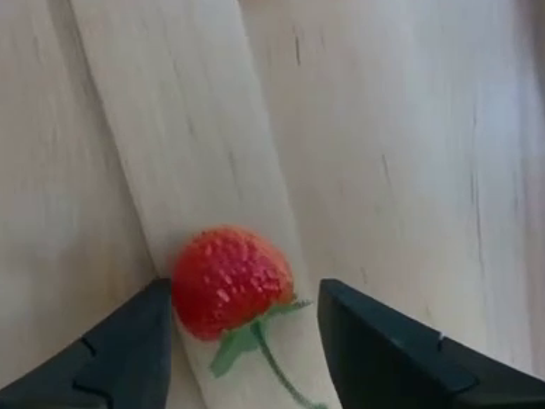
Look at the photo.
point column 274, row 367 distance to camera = 11.6cm
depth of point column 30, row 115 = 10.0cm
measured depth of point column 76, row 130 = 10.3cm
